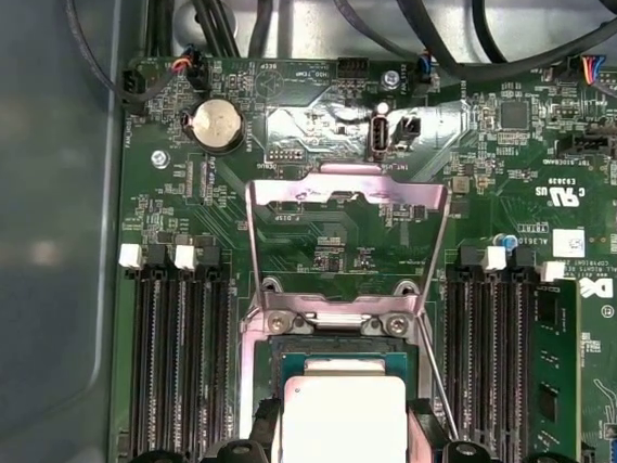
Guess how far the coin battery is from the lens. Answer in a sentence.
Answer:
From the look of it, the coin battery is 17.4 cm from the camera.
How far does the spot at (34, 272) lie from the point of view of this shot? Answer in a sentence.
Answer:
The camera is separated from the spot at (34, 272) by 13.0 cm.
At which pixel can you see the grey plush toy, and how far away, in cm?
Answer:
The camera can't see the grey plush toy from here.
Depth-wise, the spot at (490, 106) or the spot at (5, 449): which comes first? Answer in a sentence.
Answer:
For the spot at (490, 106) versus the spot at (5, 449), closer to the camera is the spot at (5, 449).
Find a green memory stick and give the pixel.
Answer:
(554, 377)
